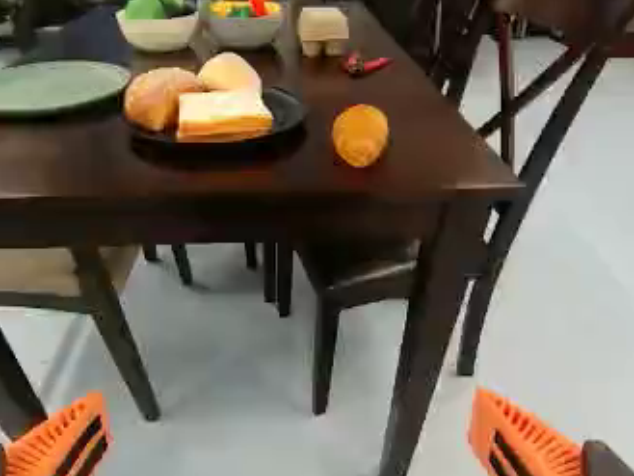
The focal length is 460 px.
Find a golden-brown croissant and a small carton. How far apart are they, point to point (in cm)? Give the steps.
Golden-brown croissant: pixel (363, 133), depth ≈ 53.9 cm
Small carton: pixel (324, 29), depth ≈ 89.8 cm
Gap across the image ≈ 34.2 cm
Depth gap = 89.8 - 53.9 = 35.9 cm
Total distance = sqrt(gap across the image^2 + depth gap^2) = sqrt(34.2^2 + 35.9^2) = 49.6 cm
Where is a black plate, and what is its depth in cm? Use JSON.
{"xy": [160, 141], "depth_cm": 56.9}
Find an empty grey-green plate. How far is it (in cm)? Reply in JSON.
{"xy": [45, 87], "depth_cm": 74.4}
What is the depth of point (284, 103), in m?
0.69
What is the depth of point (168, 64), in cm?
89.2
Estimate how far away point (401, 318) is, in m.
1.40
